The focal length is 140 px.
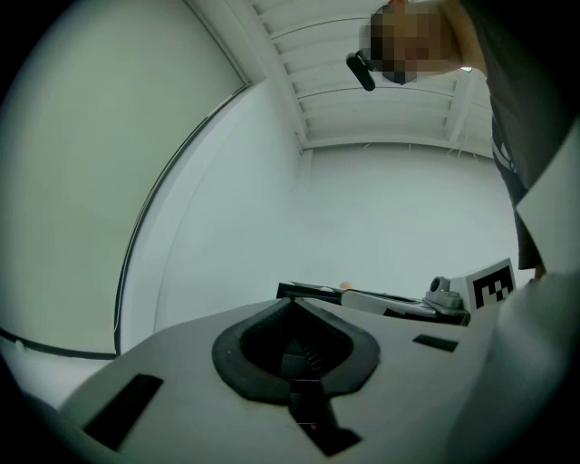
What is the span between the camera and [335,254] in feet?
3.824

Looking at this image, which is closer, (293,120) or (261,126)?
(261,126)

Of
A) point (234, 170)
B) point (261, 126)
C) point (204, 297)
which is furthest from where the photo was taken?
point (261, 126)

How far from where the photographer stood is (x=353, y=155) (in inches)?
58.51

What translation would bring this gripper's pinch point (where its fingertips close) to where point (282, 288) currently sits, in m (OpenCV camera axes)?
(-0.039, 0.131, 0.307)

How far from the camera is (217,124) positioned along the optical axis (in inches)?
21.85

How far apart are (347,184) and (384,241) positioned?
704mm

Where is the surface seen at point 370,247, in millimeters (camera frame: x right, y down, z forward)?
(673, 147, 1085)

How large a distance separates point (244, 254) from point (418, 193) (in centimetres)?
167.6

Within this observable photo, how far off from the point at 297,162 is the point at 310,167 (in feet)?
0.569

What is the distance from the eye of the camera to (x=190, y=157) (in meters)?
0.460

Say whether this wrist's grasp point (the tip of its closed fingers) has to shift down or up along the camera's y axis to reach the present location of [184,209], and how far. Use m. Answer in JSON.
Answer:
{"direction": "up", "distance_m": 0.139}

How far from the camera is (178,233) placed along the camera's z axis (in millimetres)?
459

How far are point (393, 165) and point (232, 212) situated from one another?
1.709m

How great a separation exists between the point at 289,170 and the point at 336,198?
0.581m

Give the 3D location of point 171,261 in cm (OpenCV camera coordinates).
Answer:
(-47.0, 12.0, 42.8)

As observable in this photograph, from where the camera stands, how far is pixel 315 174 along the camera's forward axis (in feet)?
5.125

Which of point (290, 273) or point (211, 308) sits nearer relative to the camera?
point (211, 308)

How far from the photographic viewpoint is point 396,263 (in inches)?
37.96

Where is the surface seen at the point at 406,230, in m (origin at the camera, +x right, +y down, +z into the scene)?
(1.019, -0.002, 1.016)

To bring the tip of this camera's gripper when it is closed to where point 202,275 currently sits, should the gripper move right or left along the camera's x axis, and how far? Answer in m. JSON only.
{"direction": "left", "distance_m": 0.423}

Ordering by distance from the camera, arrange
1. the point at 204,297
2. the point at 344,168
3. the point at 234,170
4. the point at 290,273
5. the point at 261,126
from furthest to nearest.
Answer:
the point at 344,168 > the point at 290,273 > the point at 261,126 > the point at 234,170 > the point at 204,297

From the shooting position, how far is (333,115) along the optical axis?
137.0 centimetres

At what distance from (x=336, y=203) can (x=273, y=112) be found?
1079 mm

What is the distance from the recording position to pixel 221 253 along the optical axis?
66.0 cm

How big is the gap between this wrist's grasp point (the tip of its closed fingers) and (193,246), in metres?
0.599

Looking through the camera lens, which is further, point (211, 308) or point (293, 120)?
point (293, 120)
